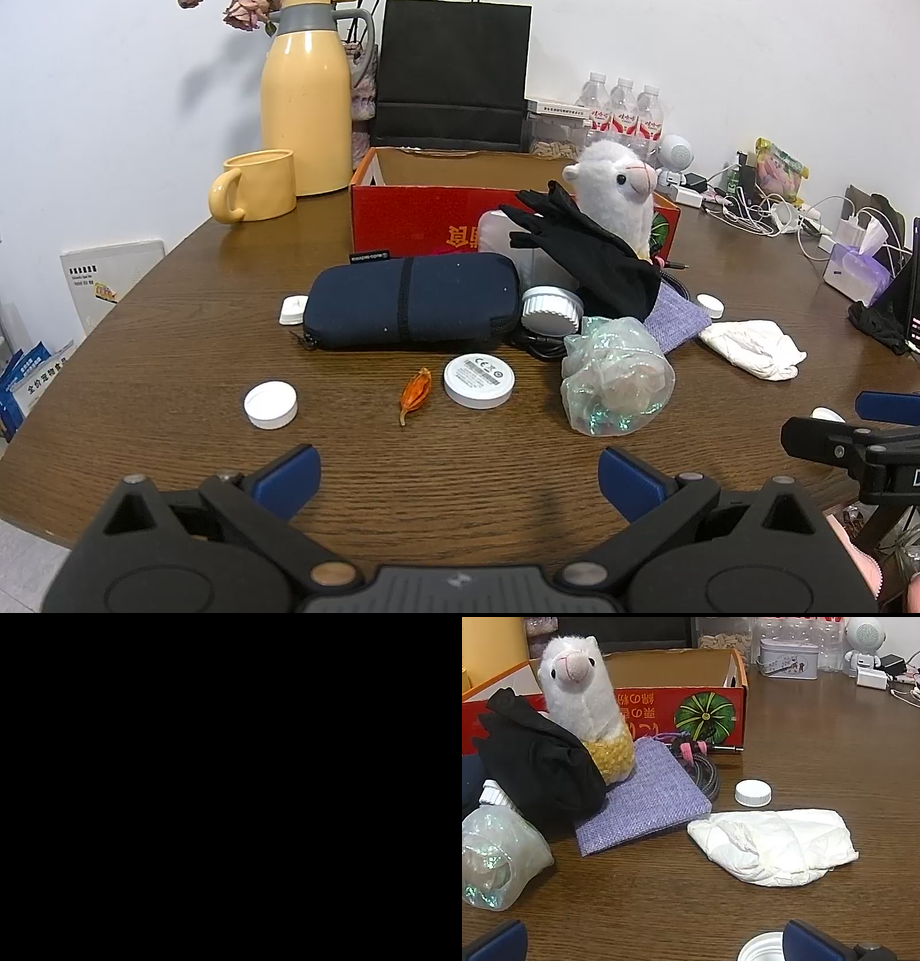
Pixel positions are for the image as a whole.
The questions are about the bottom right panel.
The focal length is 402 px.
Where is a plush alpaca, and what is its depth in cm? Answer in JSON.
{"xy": [585, 707], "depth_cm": 26.8}
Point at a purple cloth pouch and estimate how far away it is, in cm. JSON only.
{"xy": [644, 799], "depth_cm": 29.6}
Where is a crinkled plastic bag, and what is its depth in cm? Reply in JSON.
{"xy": [494, 860], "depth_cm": 20.9}
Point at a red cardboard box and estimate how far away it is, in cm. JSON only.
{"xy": [711, 710], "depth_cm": 36.9}
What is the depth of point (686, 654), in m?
0.549
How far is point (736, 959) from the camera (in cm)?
19.6
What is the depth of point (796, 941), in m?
0.121
